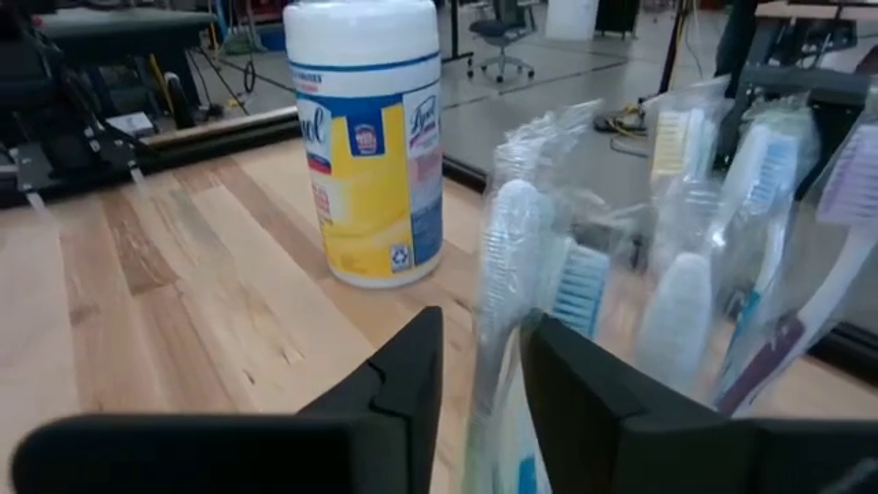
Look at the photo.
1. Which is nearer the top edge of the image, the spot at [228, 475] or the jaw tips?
the jaw tips
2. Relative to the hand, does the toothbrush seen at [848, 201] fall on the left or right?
right
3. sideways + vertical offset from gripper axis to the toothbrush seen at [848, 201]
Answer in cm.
right 10.8, up 2.3
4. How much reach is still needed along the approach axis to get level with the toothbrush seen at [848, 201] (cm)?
3.0
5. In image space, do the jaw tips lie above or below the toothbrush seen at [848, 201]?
below
